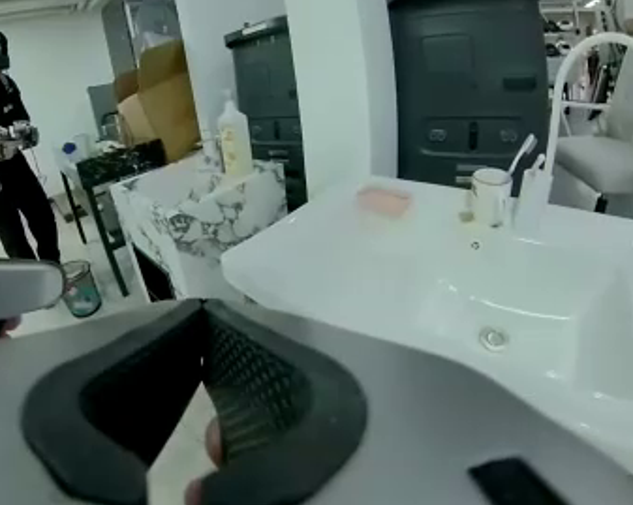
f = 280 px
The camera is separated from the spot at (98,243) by 1832 millimeters.
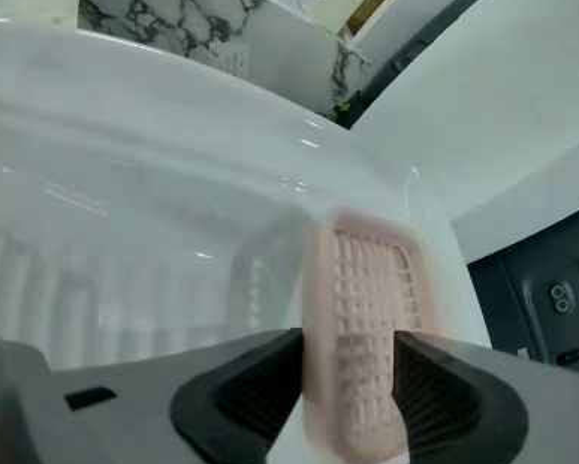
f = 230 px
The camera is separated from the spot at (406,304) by 118 millimeters.
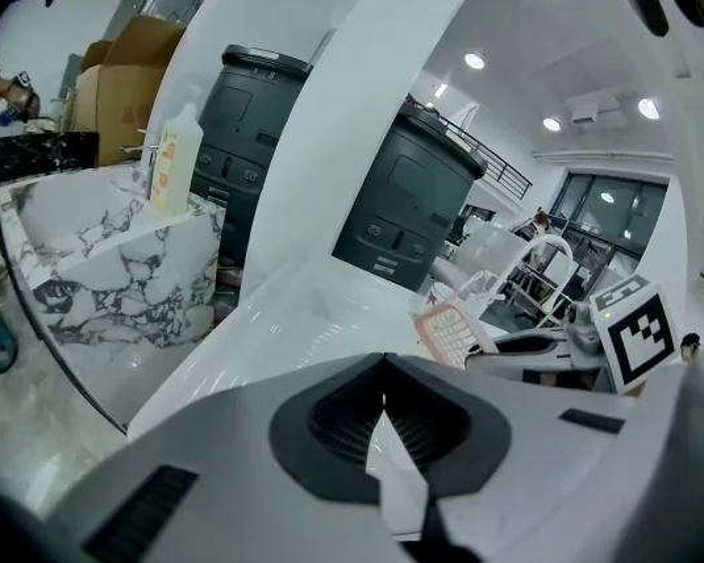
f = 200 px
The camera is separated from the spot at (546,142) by 3434 millimeters.
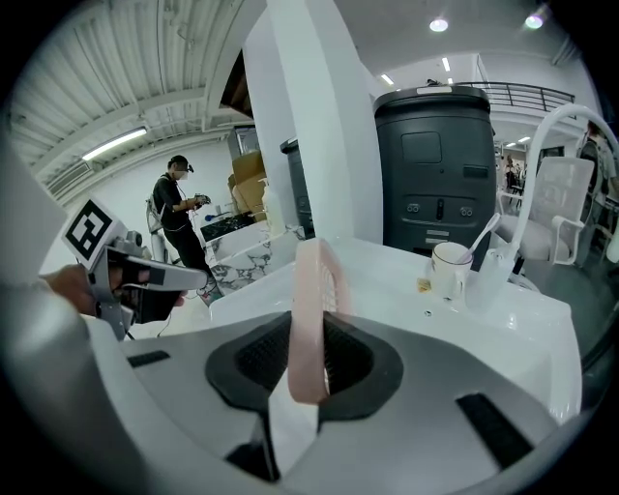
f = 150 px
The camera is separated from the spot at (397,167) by 527 millimeters.
